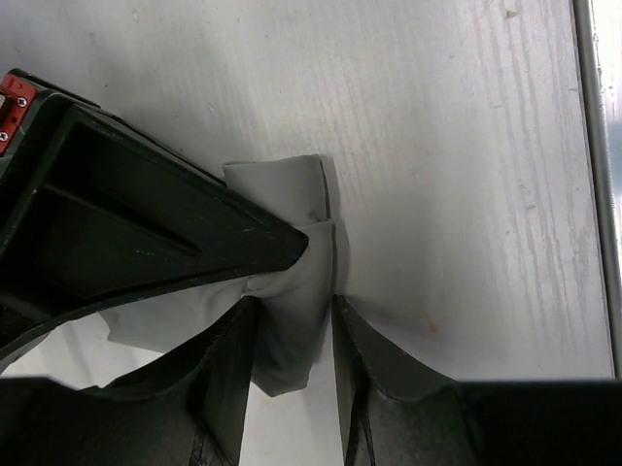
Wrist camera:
Q: Quick sanity check: is the grey fabric seen at 286,186 closer than 2 centimeters to the end effector tips? True or false?
A: false
